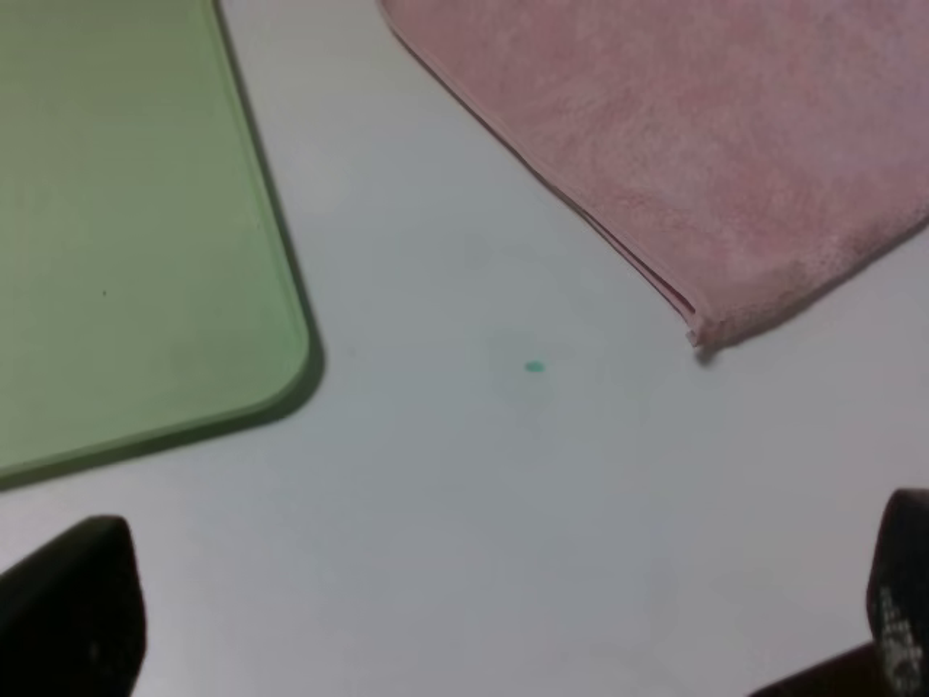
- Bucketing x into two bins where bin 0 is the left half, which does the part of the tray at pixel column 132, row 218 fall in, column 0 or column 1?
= column 0
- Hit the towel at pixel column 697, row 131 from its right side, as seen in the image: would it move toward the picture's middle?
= yes
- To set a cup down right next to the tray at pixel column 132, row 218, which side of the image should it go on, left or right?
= left
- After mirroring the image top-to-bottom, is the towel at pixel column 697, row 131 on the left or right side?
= right
